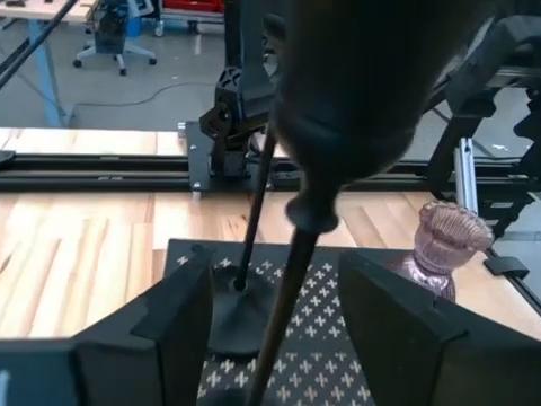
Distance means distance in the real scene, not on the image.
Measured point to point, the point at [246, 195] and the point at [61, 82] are 103.8 in apart.
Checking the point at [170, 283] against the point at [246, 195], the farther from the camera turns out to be the point at [246, 195].
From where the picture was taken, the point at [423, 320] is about 2.6 in away.
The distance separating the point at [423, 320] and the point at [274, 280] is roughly 8.2 in.
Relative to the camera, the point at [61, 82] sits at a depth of 100.9 in.
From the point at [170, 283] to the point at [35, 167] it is 21.8 in.
